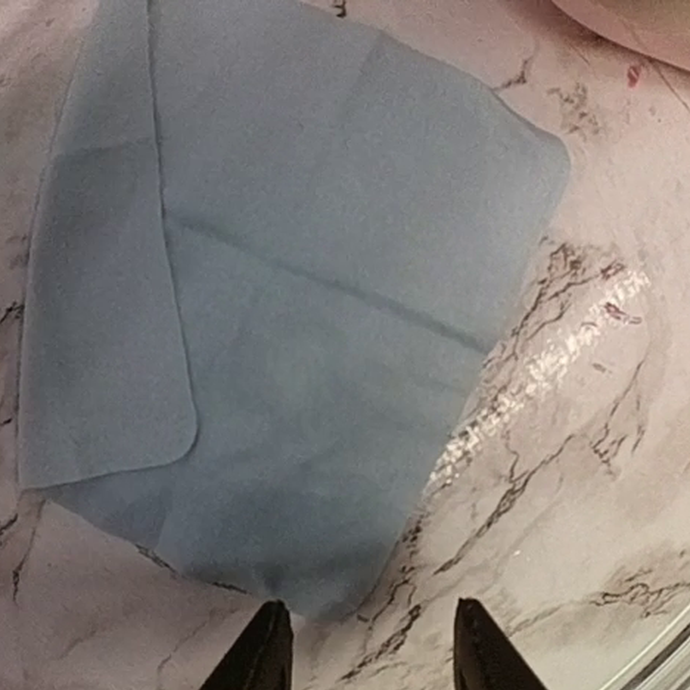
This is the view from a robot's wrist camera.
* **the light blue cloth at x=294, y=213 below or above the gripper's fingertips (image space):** Above
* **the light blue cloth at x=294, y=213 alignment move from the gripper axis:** Left by 1.7 centimeters, up by 7.3 centimeters
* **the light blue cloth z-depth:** 10.3 centimeters
